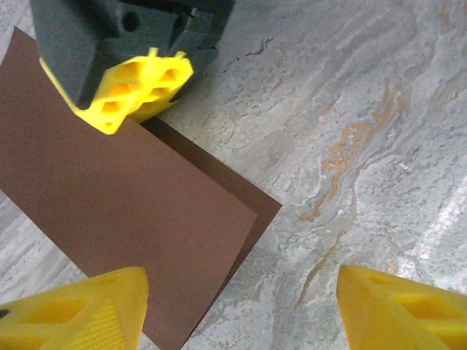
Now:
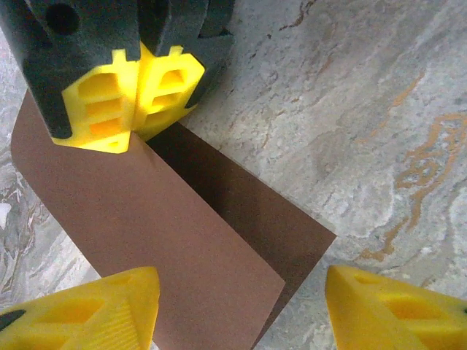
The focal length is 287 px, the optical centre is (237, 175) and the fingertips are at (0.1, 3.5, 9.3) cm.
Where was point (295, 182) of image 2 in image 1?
[253, 166]
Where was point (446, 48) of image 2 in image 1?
[352, 82]
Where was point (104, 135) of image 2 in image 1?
[108, 113]
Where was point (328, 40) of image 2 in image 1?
[280, 67]
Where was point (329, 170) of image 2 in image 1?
[278, 158]
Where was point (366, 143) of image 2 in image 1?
[304, 139]
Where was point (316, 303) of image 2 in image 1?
[266, 258]
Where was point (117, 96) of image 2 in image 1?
[132, 82]
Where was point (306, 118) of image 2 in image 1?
[263, 120]
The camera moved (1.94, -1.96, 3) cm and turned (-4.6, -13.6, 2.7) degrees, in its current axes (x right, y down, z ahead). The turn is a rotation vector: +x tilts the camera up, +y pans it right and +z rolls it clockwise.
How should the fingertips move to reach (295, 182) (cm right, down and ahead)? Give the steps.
Same point in image 1: (253, 166)
Lens distortion: small
Without the rotation = (253, 166) rotated by (4.6, 13.6, -2.7) degrees = (323, 139)
Shift in y = 139 − 182 = -43 px
Pixels from centre = 139 − 175 = -36 px
Depth = (focal length × move down − pixels from centre × move ahead) ÷ shift = (287 × (-1.96) − (-36) × 3) ÷ (-43) = (-562.52 − (-108)) ÷ (-43) = -454.52 ÷ (-43) = 10.6 cm
Right of the camera = (x − centre x) × depth ÷ focal length = (295 − 237) × 10.6 ÷ 287 = 2.1 cm
Down from the camera = (y − centre y) × depth ÷ focal length = (182 − 175) × 10.6 ÷ 287 = 0.3 cm
Offset = (right, down, depth) − fingertips = (2.1, 0.3, 10.6) − (0.1, 3.5, 9.3) = (2.0, -3.2, 1.3) cm
Is that point where the fingertips would close? no
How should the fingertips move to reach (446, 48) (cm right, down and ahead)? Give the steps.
Same point in image 1: (352, 82)
Lens distortion: small
Without the rotation = (352, 82) rotated by (4.6, 13.6, -2.7) degrees = (441, 32)
Shift in y = 32 − 48 = -16 px
Pixels from centre = 32 − 175 = -143 px
Depth = (focal length × move down − pixels from centre × move ahead) ÷ shift = (287 × (-1.96) − (-143) × 3) ÷ (-16) = (-562.52 − (-429)) ÷ (-16) = -133.52 ÷ (-16) = 8.3 cm
Right of the camera = (x − centre x) × depth ÷ focal length = (446 − 237) × 8.3 ÷ 287 = 6.0 cm
Down from the camera = (y − centre y) × depth ÷ focal length = (48 − 175) × 8.3 ÷ 287 = -3.7 cm
Offset = (right, down, depth) − fingertips = (6.0, -3.7, 8.3) − (0.1, 3.5, 9.3) = (5.9, -7.2, -1.0) cm
Is that point where the fingertips would close? no
